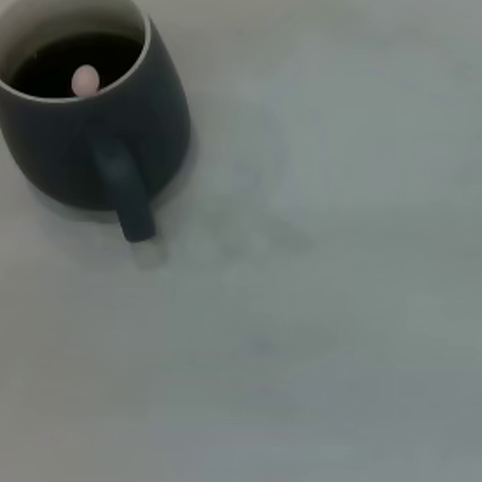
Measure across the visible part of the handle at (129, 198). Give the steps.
True size ≈ 5.9 cm
Edge pixels: (101, 132), (146, 238)
Apparent size = sqrt((146 - 101)^2 + (238 - 132)^2) = 115 px
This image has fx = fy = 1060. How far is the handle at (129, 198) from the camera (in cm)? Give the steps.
Distance = focal length * true size / apparent size = 1060 * 5.9 / 115 = 54.4 cm
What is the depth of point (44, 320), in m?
0.539
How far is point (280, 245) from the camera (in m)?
0.561
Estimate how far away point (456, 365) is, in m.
0.526
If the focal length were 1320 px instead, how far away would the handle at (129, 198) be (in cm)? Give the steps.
Distance = focal length * true size / apparent size = 1320 * 5.9 / 115 = 67.7 cm
